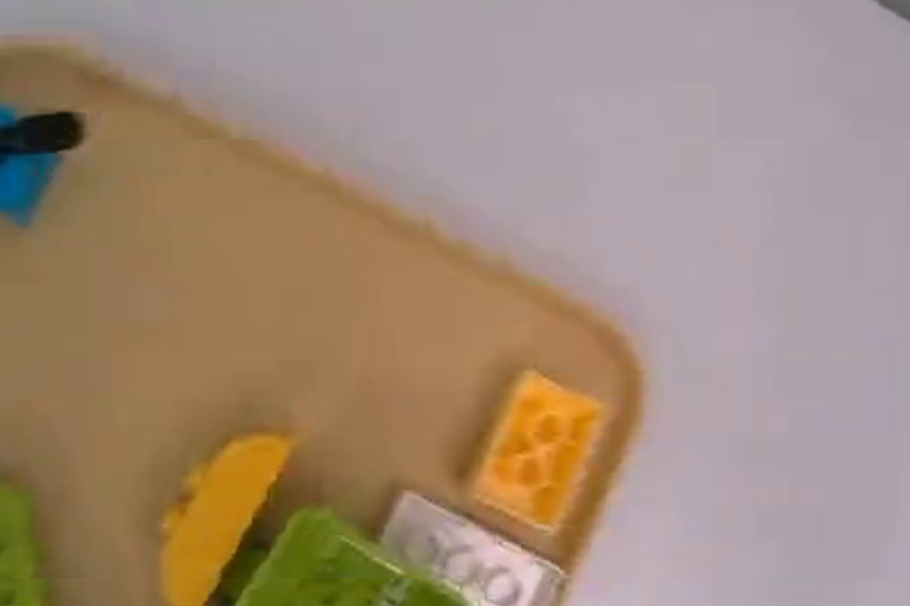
Is the yellow block at (x=204, y=529) small enough across to fit a 4 cm opening? -> yes
Longest visible extent of the yellow block at (x=204, y=529)? Measure in cm. -> 5.7 cm
how far away is the yellow block at (x=204, y=529) from the camera in this shot
Measure in cm. -> 28.2 cm
